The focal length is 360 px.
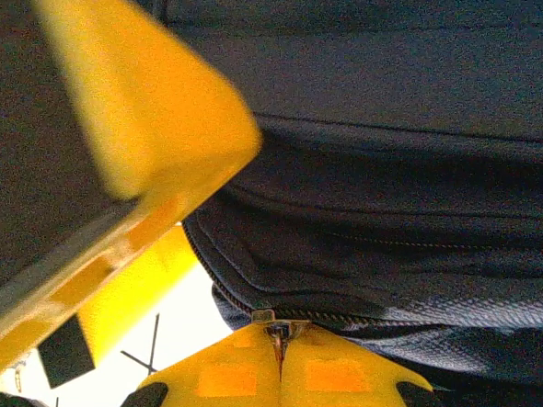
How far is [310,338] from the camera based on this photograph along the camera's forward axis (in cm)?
8.0

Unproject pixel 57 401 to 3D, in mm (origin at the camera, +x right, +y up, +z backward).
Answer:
(-199, -184, -331)

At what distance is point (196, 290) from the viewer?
9.72 inches

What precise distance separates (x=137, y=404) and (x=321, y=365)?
0.110 ft

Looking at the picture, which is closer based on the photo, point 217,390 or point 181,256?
point 217,390

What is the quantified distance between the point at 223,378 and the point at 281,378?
12 mm

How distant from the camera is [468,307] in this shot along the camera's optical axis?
7.9cm

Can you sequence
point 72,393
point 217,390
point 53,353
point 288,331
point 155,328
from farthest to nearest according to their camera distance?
1. point 72,393
2. point 155,328
3. point 53,353
4. point 288,331
5. point 217,390

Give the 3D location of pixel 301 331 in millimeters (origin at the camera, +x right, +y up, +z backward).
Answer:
(7, -30, -84)

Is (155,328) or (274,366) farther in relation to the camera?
(155,328)

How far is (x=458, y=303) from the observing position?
0.080 metres

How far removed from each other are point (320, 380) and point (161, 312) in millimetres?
225

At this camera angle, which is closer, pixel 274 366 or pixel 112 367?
pixel 274 366

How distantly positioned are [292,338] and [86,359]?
97 mm

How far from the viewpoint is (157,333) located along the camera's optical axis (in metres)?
0.267

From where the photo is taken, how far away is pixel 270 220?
0.110 meters

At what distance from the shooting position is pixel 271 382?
0.063m

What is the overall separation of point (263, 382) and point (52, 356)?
4.28 inches

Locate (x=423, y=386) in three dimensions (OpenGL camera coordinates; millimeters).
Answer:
(26, -31, -61)

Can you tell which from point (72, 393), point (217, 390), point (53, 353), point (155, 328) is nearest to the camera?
point (217, 390)

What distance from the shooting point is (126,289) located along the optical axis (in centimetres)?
14.2

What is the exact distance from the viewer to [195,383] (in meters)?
0.064
